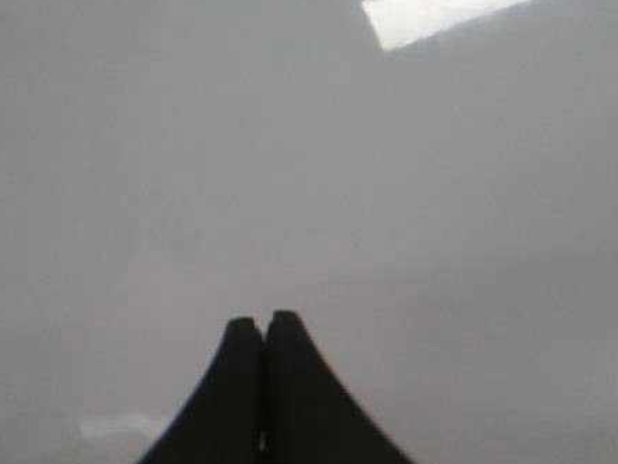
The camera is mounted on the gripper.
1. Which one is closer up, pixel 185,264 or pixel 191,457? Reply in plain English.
Comparing pixel 185,264 with pixel 191,457, the nearer to the camera is pixel 191,457.
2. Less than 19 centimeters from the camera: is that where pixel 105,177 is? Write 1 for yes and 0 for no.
0
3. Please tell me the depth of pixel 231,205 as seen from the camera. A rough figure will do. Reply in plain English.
The range from the camera to pixel 231,205 is 35 centimeters.
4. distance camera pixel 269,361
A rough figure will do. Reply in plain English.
From the viewpoint of this photo, pixel 269,361 is 10 centimeters away.
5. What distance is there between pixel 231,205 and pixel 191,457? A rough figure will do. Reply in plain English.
Straight-line distance, pixel 231,205 to pixel 191,457: 27 centimeters.
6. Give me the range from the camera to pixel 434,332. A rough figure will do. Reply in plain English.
The distance between the lens and pixel 434,332 is 30 centimeters.
